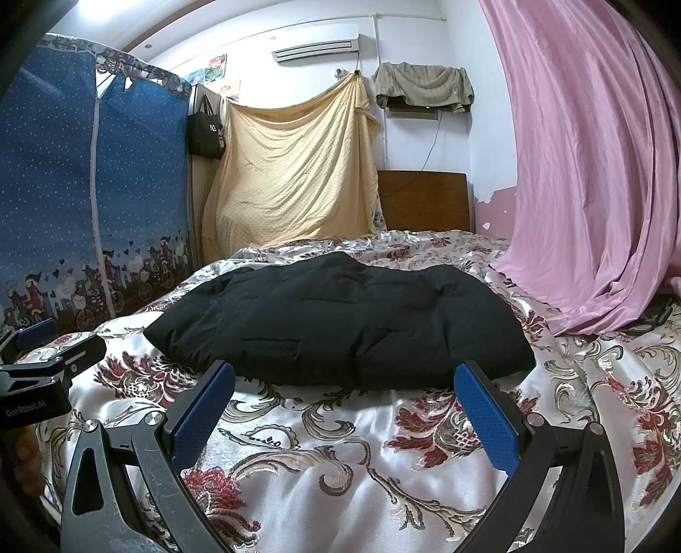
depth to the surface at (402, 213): 1.91 m
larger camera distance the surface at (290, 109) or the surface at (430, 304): The surface at (290, 109)
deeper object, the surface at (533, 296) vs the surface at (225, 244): The surface at (225, 244)
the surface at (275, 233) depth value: 1.51 m
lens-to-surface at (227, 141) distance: 1.57 m
